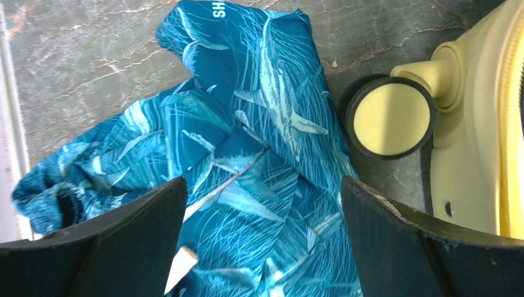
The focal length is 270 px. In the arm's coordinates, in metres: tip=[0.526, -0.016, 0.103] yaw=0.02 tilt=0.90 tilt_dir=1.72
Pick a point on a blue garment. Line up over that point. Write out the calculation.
Blue garment: at (251, 108)
Spot straight below the gripper: (272, 175)
Offset right in the image ~ -0.012 m
Offset up in the image ~ 0.046 m
Image right, in the arm's axes = (cos(yaw), sin(yaw)) = (cos(0.02), sin(0.02)) = (1.000, 0.020)
Image up, in the arm's axes = (-sin(yaw), cos(yaw)) = (-0.020, 1.000)
Move = offset right * image right + offset up * image up = -0.012 * (1.000, 0.020) + 0.046 * (-0.020, 1.000) = (-0.013, 0.046) m
New position = tip + move = (0.526, -0.016) + (-0.013, 0.046) = (0.513, 0.030) m
Distance to move = sqrt((-0.013)**2 + 0.046**2) = 0.048 m
Lined up to begin with (within 0.02 m)? 0.048 >= 0.02, so no
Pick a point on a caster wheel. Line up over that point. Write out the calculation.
Caster wheel: at (388, 117)
Spot straight below the gripper: (272, 175)
Offset right in the image ~ 0.075 m
Offset up in the image ~ 0.039 m
Image right, in the arm's axes = (cos(yaw), sin(yaw)) = (cos(0.02), sin(0.02)) = (1.000, 0.020)
Image up, in the arm's axes = (-sin(yaw), cos(yaw)) = (-0.020, 1.000)
Move = offset right * image right + offset up * image up = 0.075 * (1.000, 0.020) + 0.039 * (-0.020, 1.000) = (0.074, 0.041) m
New position = tip + move = (0.526, -0.016) + (0.074, 0.041) = (0.600, 0.025) m
Distance to move = sqrt(0.074**2 + 0.041**2) = 0.085 m
Lined up to begin with (within 0.02 m)? 0.085 >= 0.02, so no
